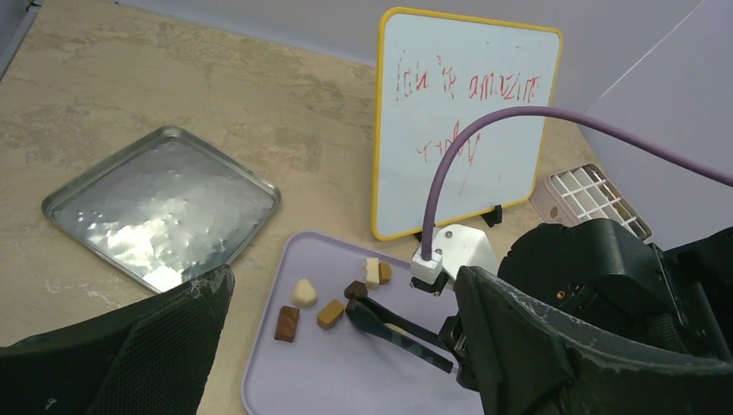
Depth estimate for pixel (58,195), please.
387 millimeters.
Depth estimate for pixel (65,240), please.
372 millimeters.
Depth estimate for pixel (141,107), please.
493 millimeters.
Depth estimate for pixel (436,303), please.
495 millimeters.
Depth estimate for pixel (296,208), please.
498 millimeters.
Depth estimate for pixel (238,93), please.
573 millimeters.
